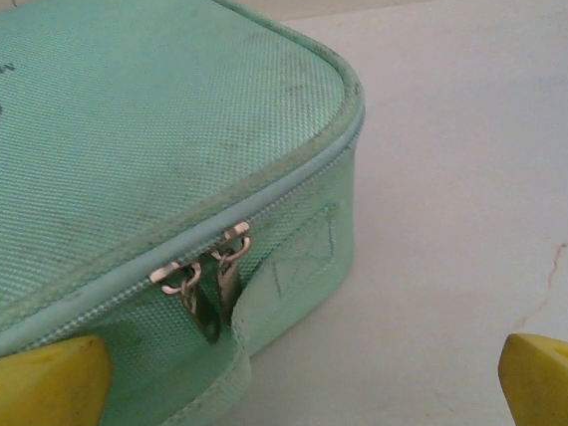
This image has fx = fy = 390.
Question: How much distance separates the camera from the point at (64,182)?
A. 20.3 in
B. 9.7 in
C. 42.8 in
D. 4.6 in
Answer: D

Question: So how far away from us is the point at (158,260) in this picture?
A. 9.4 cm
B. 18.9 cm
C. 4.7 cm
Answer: A

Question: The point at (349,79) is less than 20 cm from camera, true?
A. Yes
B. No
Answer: A

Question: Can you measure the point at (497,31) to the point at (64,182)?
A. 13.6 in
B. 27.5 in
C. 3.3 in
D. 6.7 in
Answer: A

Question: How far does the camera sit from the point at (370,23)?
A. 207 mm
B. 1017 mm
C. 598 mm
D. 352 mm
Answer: D

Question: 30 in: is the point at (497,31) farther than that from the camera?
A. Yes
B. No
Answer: B

